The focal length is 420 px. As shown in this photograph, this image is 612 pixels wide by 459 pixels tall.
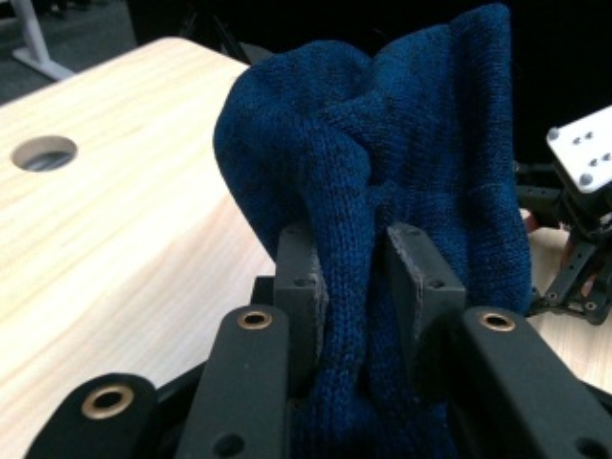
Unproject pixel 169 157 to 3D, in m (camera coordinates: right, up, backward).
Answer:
(-0.123, 0.065, -0.377)

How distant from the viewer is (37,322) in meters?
0.26

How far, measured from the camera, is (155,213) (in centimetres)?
33.2

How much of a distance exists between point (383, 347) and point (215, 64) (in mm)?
479

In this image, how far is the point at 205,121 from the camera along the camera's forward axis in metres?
0.42

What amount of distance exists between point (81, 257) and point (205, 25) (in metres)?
1.47

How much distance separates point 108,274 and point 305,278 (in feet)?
0.82

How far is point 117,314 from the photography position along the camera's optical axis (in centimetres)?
27.0

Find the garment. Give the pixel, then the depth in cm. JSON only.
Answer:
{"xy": [387, 152], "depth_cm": 10.4}

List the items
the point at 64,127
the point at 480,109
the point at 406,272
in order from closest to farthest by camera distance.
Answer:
the point at 406,272, the point at 480,109, the point at 64,127

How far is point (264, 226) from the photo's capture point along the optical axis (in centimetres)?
12.6

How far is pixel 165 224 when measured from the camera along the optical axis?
325 mm

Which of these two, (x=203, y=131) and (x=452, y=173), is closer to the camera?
(x=452, y=173)

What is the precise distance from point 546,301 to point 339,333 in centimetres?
24.3

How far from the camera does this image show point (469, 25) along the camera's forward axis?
114mm

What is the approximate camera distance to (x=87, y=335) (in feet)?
0.85

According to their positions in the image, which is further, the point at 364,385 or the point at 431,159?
the point at 431,159

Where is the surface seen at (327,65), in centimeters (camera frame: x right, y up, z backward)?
(0.7, 5.2, -13.1)
